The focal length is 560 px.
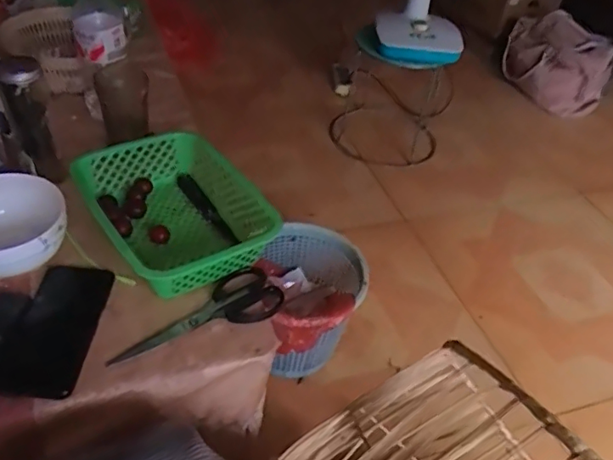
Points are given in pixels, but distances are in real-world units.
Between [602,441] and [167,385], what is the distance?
885 mm

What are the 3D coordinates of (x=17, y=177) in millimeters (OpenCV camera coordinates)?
(-343, -62, 659)

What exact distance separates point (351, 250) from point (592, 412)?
566 millimetres

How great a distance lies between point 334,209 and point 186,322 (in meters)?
0.938

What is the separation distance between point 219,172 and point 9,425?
387 mm

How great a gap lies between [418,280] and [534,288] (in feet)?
0.916

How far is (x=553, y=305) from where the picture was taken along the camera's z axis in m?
1.281

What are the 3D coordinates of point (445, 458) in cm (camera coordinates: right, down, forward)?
(19.0, 31.3, 76.1)

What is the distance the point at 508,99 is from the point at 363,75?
24.90 inches

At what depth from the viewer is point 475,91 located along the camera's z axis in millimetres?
2028

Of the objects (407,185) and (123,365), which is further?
(407,185)

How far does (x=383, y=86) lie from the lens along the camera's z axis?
1.735 m

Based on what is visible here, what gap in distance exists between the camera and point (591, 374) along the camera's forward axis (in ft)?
3.708

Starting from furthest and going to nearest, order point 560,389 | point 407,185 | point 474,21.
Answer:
point 474,21
point 407,185
point 560,389

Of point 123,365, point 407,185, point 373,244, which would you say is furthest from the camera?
point 407,185

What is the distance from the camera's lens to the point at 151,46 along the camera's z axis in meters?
1.031

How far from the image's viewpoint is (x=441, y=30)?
1.445 metres

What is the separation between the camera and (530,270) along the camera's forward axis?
1.360 metres

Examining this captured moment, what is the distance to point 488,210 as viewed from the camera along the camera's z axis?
1524mm

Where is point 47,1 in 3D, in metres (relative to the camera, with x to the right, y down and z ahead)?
(-0.488, -0.432, 1.049)

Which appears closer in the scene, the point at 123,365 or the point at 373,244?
the point at 123,365

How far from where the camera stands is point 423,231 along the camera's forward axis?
1.423 meters

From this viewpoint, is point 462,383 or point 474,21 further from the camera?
point 474,21
